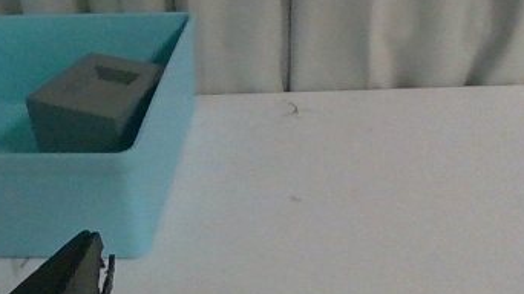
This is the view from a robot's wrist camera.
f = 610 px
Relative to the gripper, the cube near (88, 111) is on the left.
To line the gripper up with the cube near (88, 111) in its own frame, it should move 16 cm to the left and 18 cm down.
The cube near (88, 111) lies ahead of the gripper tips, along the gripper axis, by 34 cm.
